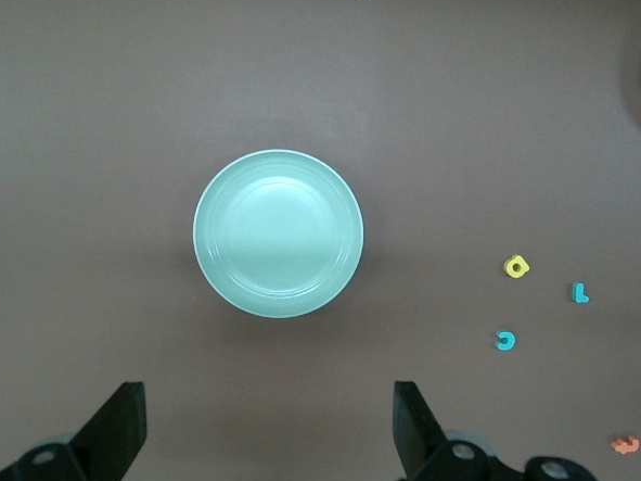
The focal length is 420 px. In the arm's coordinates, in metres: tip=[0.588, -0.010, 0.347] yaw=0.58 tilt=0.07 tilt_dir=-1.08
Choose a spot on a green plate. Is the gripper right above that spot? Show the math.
Green plate: at (278, 226)
Going straight down, the gripper lands at: (290, 238)
Gap right in the image ≈ -0.015 m
Gap up in the image ≈ 0.014 m
Image right, in the arm's axes = (cos(yaw), sin(yaw)) = (cos(0.58), sin(0.58)) = (0.836, 0.548)
Image up, in the arm's axes = (-sin(yaw), cos(yaw)) = (-0.548, 0.836)
Move = gap right × image right + gap up × image up = -0.015 × (0.836, 0.548) + 0.014 × (-0.548, 0.836) = (-0.020, 0.003) m
Goal = tip + move = (0.588, -0.010) + (-0.020, 0.003) = (0.568, -0.007) m
Length of the move = √((-0.020)² + 0.003²) = 0.02022 m
Lined up (within 0.02 m)? 0.02022 ≥ 0.02, so no
